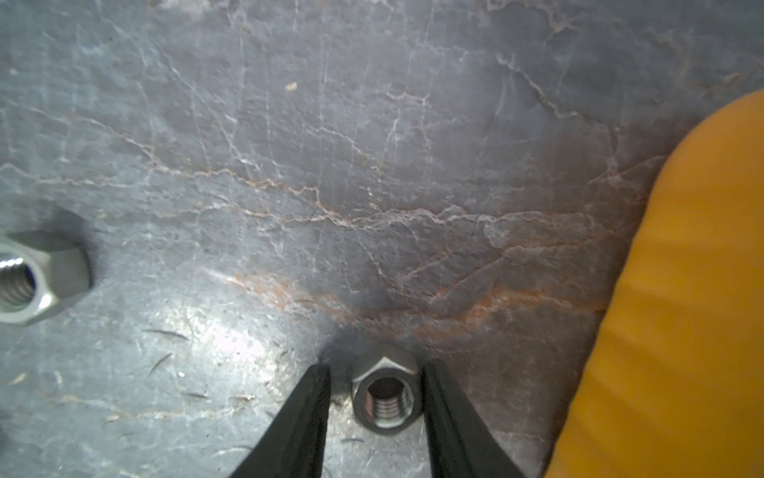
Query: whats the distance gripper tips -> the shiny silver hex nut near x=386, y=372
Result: Close to 0.9 centimetres.
